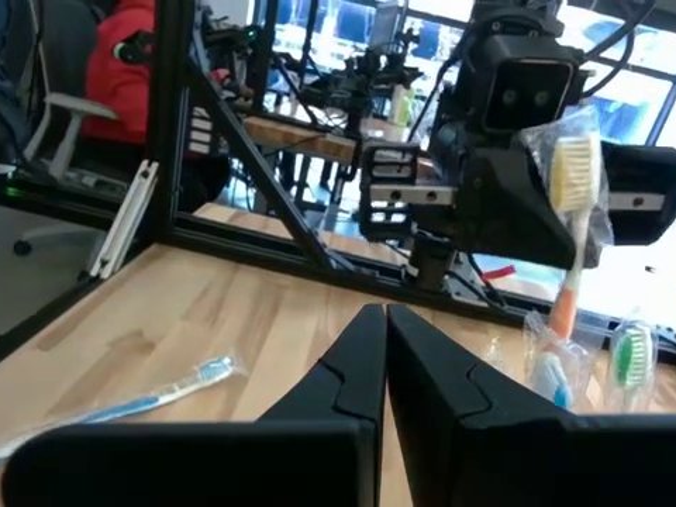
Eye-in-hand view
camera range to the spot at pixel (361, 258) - 63.4 cm
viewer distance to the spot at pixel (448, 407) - 6.3 cm
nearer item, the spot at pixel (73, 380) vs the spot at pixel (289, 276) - the spot at pixel (73, 380)
